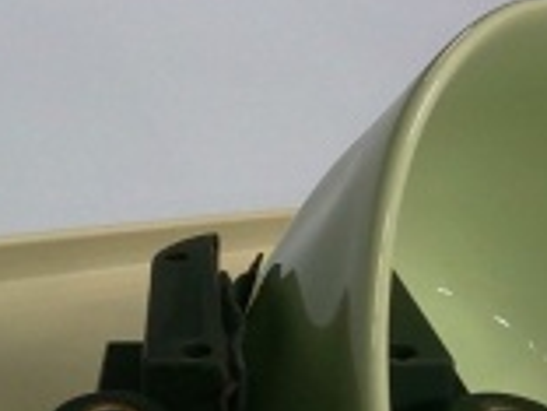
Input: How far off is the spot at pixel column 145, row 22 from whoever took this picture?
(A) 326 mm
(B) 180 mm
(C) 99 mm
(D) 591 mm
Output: A
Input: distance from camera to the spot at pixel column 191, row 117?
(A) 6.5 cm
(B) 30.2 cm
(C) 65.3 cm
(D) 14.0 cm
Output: B
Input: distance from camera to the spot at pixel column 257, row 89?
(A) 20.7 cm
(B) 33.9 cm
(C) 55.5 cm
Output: B
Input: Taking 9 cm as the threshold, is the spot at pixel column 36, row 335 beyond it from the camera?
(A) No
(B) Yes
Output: B
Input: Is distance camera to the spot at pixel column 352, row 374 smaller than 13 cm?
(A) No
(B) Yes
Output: B
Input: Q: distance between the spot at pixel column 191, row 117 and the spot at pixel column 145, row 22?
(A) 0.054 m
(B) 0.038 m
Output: A
